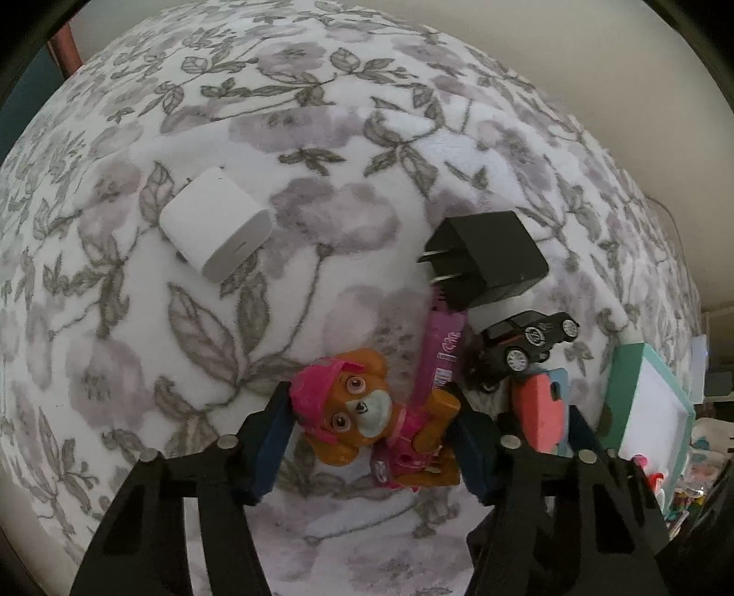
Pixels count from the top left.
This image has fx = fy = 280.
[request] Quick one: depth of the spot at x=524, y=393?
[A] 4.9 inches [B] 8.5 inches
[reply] A
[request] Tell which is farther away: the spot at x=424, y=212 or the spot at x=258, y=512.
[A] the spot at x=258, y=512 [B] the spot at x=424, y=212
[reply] B
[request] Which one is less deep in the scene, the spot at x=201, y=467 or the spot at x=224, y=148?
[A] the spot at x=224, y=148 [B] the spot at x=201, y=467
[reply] B
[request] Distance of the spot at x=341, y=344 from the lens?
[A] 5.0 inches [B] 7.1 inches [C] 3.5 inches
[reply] A
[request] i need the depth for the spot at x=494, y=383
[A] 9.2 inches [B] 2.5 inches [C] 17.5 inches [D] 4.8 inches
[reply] D
